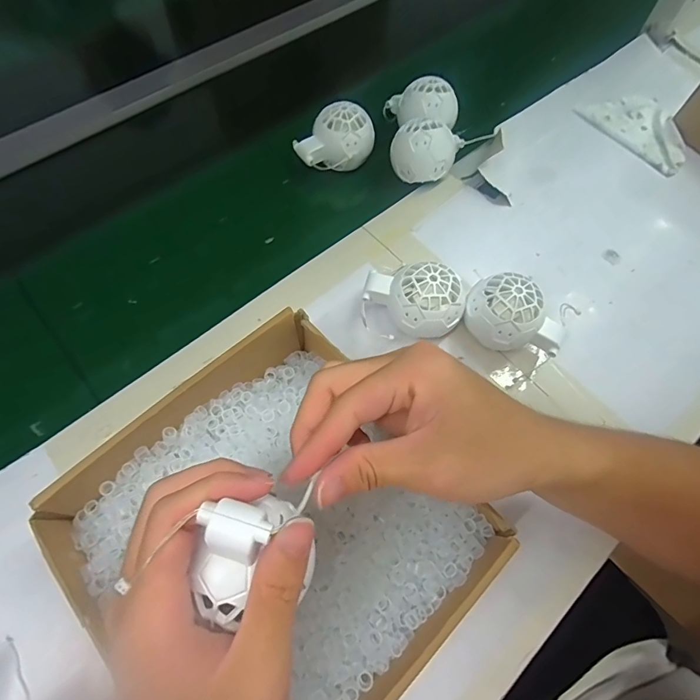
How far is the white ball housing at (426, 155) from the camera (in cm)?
45.3
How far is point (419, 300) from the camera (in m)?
0.33
